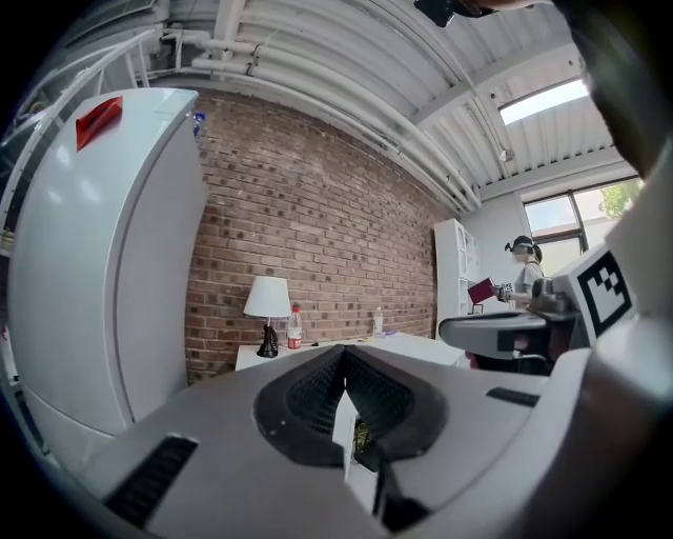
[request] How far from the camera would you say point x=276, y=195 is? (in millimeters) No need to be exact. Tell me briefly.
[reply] Roughly 878mm.
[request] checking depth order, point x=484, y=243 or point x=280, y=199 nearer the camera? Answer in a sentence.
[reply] It looks like point x=280, y=199 is nearer.
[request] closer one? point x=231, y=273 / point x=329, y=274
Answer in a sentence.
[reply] The closer one is point x=231, y=273.
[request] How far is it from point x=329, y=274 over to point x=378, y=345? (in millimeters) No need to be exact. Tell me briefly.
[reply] approx 544mm
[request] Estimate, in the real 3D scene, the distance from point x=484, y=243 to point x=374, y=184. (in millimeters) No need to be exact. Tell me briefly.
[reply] 2228mm
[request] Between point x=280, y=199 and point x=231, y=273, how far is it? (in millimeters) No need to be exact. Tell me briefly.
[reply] Approximately 511mm.
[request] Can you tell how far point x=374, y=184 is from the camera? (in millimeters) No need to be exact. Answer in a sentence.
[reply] The depth is 1329mm.
